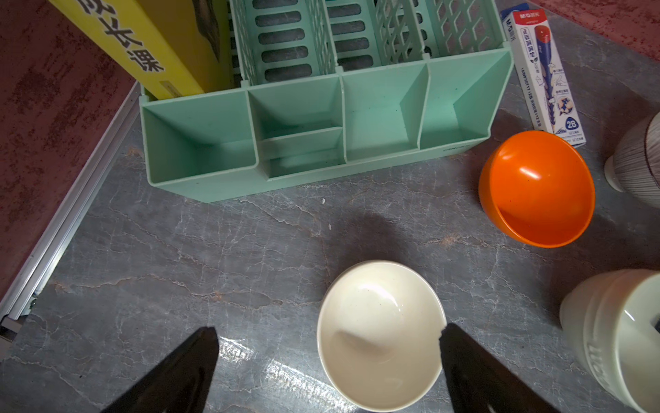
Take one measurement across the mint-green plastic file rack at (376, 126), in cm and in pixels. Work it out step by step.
Actual size ~ 32.5 cm
Opposite edges: (141, 116), (508, 44)
Size in the image = sqrt((508 - 141)**2 + (116 - 44)**2) = 374 px
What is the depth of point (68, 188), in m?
0.29
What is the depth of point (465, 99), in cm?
27.8
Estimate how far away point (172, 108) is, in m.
0.19
